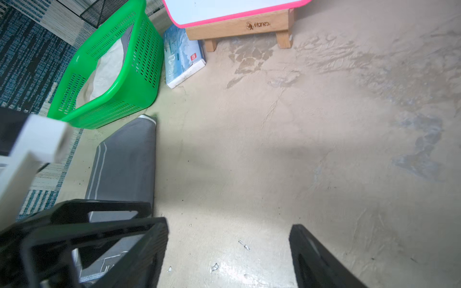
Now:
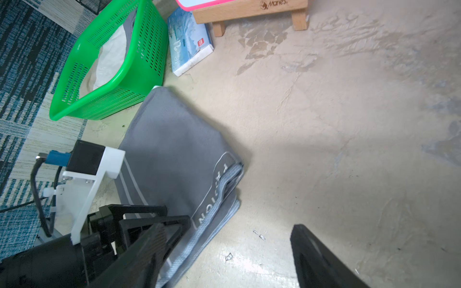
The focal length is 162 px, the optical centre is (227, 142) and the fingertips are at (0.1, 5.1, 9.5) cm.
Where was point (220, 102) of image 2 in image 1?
[210, 114]
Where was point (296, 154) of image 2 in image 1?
[280, 166]
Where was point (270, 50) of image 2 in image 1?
[258, 66]
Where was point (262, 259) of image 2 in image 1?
[247, 269]
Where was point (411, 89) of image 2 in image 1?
[383, 106]
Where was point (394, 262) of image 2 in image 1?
[368, 272]
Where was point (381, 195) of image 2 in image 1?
[356, 206]
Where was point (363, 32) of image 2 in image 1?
[340, 52]
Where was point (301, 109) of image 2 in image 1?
[285, 122]
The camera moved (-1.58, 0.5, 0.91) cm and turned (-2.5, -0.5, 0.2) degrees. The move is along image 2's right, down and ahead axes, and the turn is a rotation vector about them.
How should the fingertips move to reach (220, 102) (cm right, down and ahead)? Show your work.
Match in image 1: (210, 114)
Lens distortion: small
Corrected for the turn = (210, 114) rotated by (2.5, 0.5, -0.2) degrees = (211, 107)
Parallax in x = 211 - 220 = -9 px, too small to triangulate
Estimated depth: about 28.1 cm
Right of the camera: about -1.2 cm
Down from the camera: about -6.5 cm
From the fingertips = (right, down, depth) - fingertips = (-1.2, -6.5, 28.1) - (0.1, 5.1, 9.5) = (-1.3, -11.6, 18.6) cm
Between the fingers? no
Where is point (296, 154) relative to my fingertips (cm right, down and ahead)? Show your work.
Match in image 1: (280, 166)
Lens distortion: small
Corrected for the turn = (280, 166) rotated by (2.5, 0.5, -0.2) degrees = (281, 159)
Parallax in x = 281 - 296 = -15 px
Pixels from centre = 281 - 227 = 54 px
Depth = (focal length * move right - pixels from centre * move ahead) / parallax = (162 * (-1.58) - 54 * 0.91) / (-15) = (-255.96 - 49.14) / (-15) = -305.1 / (-15) = 20.3 cm
Right of the camera = (x - centre x) * depth / focal length = (296 - 227) * 20.3 / 162 = 8.6 cm
Down from the camera = (y - centre y) * depth / focal length = (154 - 142) * 20.3 / 162 = 1.5 cm
From the fingertips = (right, down, depth) - fingertips = (8.6, 1.5, 20.3) - (0.1, 5.1, 9.5) = (8.5, -3.6, 10.8) cm
Between the fingers? no
